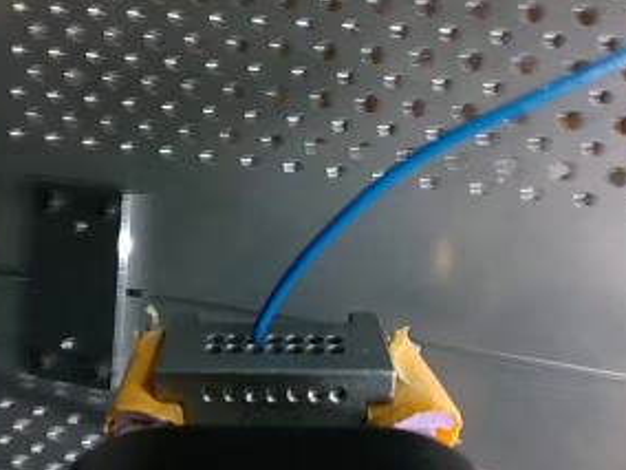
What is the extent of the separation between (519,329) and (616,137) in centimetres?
8.5

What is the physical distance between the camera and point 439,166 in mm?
284

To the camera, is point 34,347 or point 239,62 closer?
point 239,62

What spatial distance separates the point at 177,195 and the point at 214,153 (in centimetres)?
2.7

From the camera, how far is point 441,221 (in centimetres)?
28.6

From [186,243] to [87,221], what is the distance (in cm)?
5.1

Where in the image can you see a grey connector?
(270, 360)

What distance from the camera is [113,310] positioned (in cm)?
31.7

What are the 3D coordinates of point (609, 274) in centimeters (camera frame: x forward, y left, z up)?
(27.6, -11.8, -1.6)

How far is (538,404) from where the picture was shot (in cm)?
28.5

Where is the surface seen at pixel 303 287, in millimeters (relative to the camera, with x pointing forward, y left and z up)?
(300, 4, -24)

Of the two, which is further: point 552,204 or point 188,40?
point 188,40

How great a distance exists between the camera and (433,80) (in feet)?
0.925

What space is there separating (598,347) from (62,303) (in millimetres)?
244

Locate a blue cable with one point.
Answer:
[411, 166]

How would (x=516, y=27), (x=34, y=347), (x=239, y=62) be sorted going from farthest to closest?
(x=34, y=347) > (x=239, y=62) > (x=516, y=27)

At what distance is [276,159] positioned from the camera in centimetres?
29.8

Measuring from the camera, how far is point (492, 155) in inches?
11.03

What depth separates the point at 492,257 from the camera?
284 millimetres
